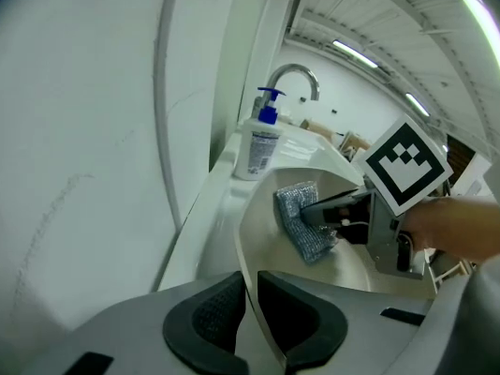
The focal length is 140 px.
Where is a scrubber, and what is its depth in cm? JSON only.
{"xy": [301, 222], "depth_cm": 21.0}
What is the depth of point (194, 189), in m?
0.158
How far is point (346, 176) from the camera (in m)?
0.497
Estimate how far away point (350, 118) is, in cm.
347.1
